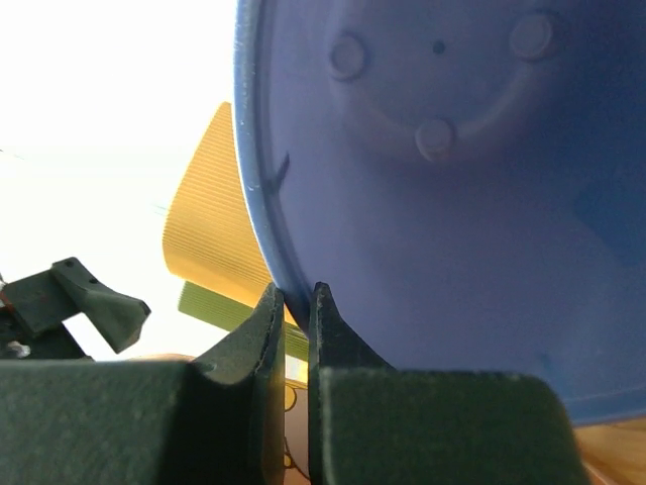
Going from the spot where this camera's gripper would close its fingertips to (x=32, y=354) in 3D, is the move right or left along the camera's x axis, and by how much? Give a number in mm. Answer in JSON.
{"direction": "left", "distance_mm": 235}

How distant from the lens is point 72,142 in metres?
0.81

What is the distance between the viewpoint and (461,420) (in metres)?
0.03

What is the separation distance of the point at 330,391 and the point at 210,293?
0.66m

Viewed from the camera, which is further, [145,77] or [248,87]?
[145,77]

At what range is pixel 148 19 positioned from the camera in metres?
0.51

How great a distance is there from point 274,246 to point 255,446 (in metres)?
0.08

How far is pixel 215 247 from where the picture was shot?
39.8 cm

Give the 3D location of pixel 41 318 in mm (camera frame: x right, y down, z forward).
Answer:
(-238, 67, 332)

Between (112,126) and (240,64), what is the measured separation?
28.82 inches

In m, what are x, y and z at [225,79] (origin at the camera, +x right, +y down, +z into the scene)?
(-0.142, -0.240, 0.584)

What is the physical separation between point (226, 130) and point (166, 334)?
2.373ft

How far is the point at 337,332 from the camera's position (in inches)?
3.71

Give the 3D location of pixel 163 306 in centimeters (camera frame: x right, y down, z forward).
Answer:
(-40.5, 17.1, 100.8)

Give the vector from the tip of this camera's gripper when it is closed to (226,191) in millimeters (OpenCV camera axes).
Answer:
(-91, -70, 260)

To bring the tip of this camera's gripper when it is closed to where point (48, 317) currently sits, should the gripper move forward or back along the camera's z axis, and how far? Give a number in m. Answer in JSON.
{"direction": "forward", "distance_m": 0.186}

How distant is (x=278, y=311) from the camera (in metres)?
0.11

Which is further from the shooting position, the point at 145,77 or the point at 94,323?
the point at 145,77

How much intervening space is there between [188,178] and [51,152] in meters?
0.66

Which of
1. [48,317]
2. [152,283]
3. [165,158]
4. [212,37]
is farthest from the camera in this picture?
[152,283]

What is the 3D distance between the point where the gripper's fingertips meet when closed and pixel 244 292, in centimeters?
29.2

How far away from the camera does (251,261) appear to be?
15.76 inches

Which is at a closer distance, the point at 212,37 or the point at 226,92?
the point at 212,37

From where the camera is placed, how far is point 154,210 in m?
1.03

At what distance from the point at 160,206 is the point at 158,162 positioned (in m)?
0.23

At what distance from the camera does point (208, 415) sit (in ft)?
0.14

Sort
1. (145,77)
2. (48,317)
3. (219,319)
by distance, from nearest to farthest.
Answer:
(48,317)
(145,77)
(219,319)
